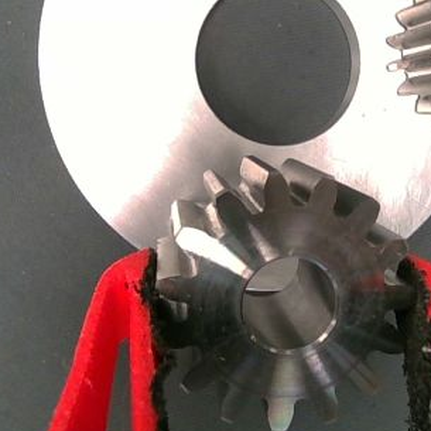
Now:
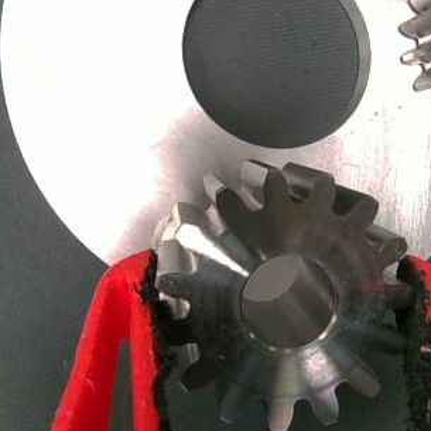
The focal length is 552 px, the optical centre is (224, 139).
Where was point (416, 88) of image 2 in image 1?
[399, 93]
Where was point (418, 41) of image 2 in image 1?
[403, 53]
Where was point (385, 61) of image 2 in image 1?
[372, 70]
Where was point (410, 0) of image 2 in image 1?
[397, 15]
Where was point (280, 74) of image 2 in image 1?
[280, 78]
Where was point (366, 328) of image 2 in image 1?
moved
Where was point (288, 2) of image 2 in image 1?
[289, 14]
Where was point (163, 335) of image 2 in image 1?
on the gripper
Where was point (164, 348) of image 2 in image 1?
on the gripper
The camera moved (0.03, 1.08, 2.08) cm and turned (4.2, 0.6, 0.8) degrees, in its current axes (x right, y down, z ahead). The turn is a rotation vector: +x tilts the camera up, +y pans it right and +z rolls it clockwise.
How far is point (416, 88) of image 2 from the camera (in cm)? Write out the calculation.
In image 1: (399, 93)
Lens distortion: small
With the camera's turn undone = (399, 93) rotated by (-4.2, -0.6, -0.8) degrees = (392, 131)
Parallax in y = 131 - 88 = 43 px
Pixels from centre = 131 - 139 = -8 px
Depth = (focal length × move down - pixels from centre × move ahead) / parallax = (552 × 1.08 - (-8) × 2.08) / 43 = (596.16 - (-16.64)) / 43 = 612.8 / 43 = 14.3 cm
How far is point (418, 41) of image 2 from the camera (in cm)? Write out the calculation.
In image 1: (403, 53)
Lens distortion: small
With the camera's turn undone = (403, 53) rotated by (-4.2, -0.6, -0.8) degrees = (394, 92)
Parallax in y = 92 - 41 = 51 px
Pixels from centre = 92 - 139 = -47 px
Depth = (focal length × move down - pixels from centre × move ahead) / parallax = (552 × 1.08 - (-47) × 2.08) / 51 = (596.16 - (-97.76)) / 51 = 693.92 / 51 = 13.6 cm
